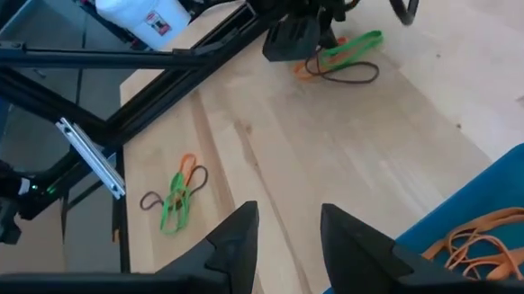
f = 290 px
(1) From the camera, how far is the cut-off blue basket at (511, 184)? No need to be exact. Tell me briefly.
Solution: I'd estimate 20 cm.
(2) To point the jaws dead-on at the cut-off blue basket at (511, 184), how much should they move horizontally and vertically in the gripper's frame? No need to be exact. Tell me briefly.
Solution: Go 16 cm right and 3 cm down.
